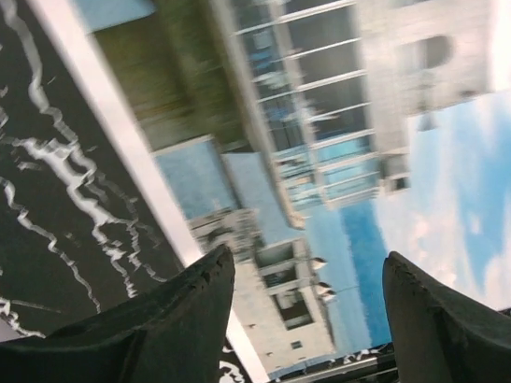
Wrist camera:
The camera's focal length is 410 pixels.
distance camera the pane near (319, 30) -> 20.6 cm
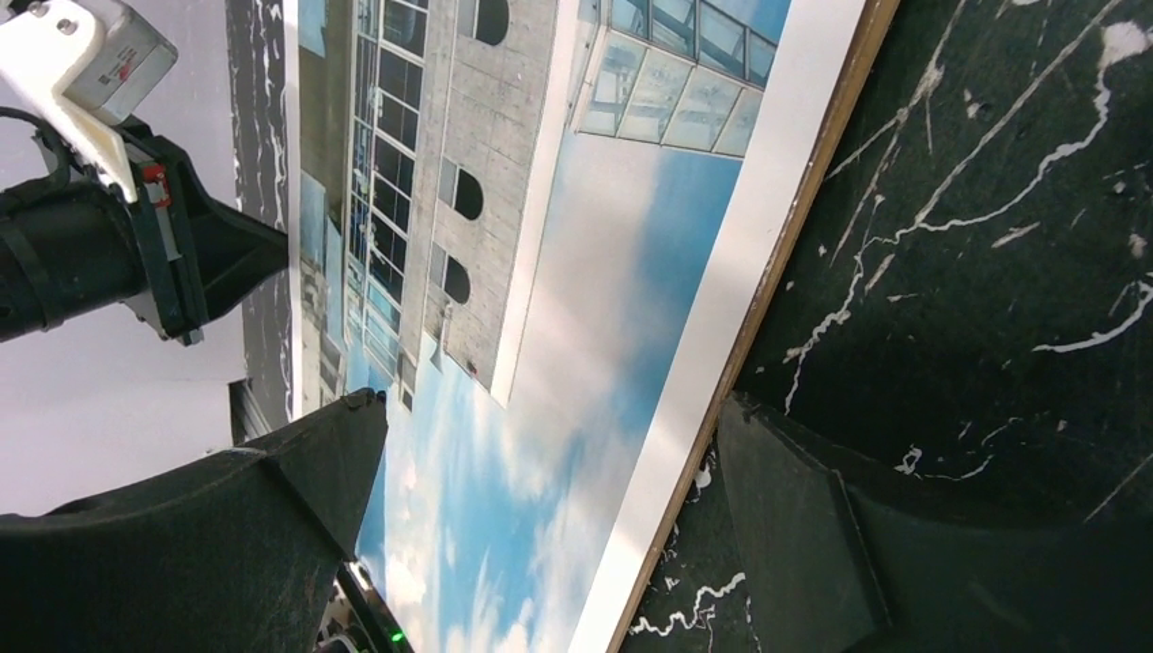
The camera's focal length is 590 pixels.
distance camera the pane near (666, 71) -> 14.6 cm
